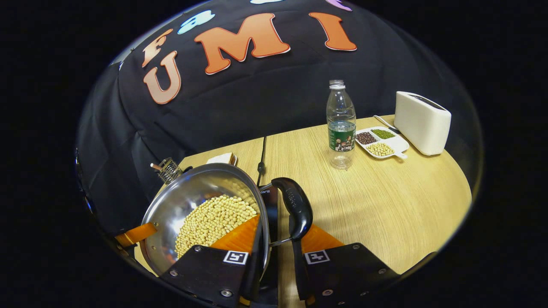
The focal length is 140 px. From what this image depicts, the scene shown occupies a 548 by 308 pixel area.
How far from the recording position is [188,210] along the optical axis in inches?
9.19

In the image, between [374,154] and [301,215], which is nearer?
[301,215]

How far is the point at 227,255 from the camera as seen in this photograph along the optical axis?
0.062 m

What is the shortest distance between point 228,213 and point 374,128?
50.4 cm

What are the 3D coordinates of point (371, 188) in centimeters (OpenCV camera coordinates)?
(20.9, 7.6, 23.3)

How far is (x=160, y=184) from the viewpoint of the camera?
563 mm

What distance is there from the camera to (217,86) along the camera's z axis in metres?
0.441

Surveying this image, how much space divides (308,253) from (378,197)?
0.783 ft

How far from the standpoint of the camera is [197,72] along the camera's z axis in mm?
380

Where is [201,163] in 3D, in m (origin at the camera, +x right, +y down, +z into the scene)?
(-0.300, 0.028, 0.503)

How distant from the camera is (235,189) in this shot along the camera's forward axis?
21.4cm

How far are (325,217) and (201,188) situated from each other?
249mm

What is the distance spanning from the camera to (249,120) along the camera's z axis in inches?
21.76

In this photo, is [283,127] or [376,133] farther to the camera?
[283,127]

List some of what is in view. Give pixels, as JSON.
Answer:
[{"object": "water bottle", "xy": [341, 124]}]

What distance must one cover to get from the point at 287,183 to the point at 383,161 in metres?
0.308

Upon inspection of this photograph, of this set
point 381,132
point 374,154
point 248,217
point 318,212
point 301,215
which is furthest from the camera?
point 381,132

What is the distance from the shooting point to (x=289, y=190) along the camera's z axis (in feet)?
0.419
